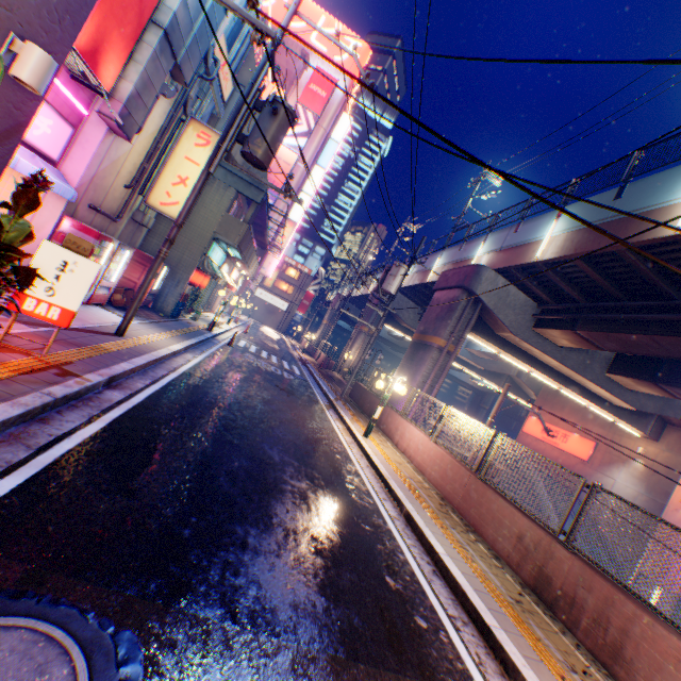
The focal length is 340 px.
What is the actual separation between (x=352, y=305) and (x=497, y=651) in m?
49.2

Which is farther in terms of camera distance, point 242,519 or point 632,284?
point 632,284

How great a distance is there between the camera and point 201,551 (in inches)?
138

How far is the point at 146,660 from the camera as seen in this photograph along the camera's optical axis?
7.64ft

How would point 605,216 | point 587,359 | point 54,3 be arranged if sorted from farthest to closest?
point 587,359, point 605,216, point 54,3

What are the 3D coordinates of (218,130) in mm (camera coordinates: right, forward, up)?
(-5367, 15000, 9258)

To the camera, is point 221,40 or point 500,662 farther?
point 221,40

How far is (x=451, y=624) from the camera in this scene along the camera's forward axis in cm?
443

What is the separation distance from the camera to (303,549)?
437 cm

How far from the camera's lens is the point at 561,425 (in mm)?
28328

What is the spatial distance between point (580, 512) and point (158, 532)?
21.6 ft

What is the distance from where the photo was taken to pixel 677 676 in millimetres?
4129

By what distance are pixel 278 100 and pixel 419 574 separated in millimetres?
10546

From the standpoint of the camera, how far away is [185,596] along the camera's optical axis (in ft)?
9.61

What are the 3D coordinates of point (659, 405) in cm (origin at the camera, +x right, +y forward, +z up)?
(1853, 1980, -380)

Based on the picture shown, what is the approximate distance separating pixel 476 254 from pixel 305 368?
538 inches

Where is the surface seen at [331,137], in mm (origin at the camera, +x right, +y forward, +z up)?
(-1028, 38688, 23031)

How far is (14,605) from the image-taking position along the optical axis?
2.25 metres

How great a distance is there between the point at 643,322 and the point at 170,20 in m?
17.3

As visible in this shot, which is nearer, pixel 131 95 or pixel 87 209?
pixel 131 95

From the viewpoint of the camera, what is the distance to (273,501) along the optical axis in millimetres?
5125

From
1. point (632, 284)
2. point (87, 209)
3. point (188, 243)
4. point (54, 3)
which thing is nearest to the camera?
point (54, 3)

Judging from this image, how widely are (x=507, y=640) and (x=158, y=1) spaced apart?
1345cm
